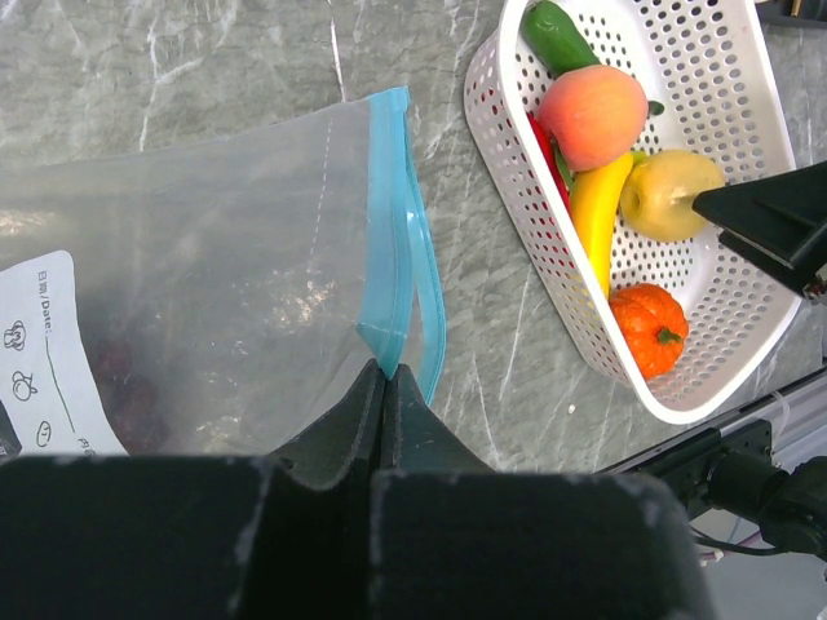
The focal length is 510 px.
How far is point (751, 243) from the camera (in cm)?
31.9
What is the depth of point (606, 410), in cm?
47.6
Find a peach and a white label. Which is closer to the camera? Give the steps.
Peach: at (596, 109), depth ≈ 33.3 cm
White label: at (49, 397), depth ≈ 17.7 cm
Depths: 17.7 < 33.3
Closer to the camera: white label
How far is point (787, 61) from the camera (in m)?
0.542
